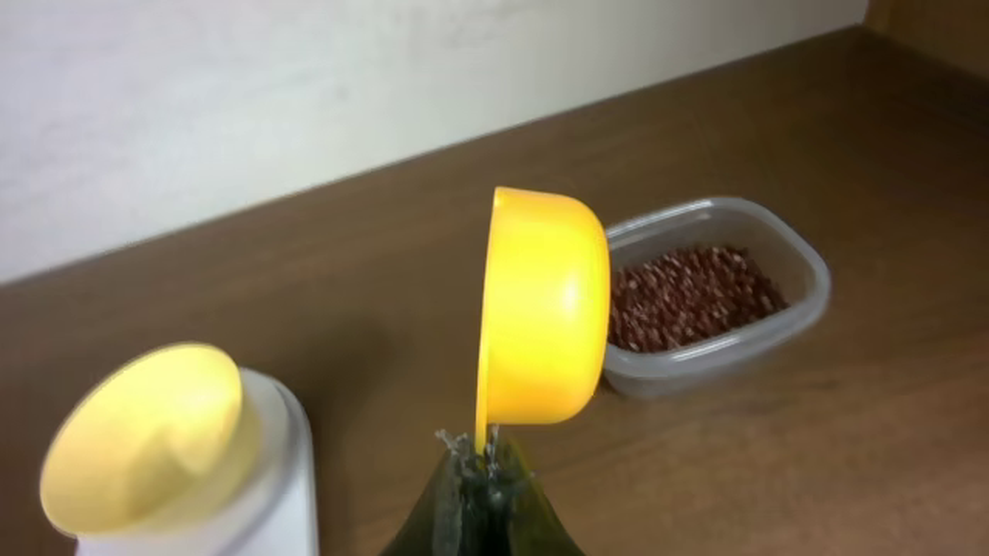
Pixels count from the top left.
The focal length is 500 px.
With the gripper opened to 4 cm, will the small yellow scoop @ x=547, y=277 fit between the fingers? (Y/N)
Y

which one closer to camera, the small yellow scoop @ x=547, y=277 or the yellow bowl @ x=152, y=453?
the small yellow scoop

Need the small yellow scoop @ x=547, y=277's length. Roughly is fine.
approximately 5 cm

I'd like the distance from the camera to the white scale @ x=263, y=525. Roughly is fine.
approximately 31 cm

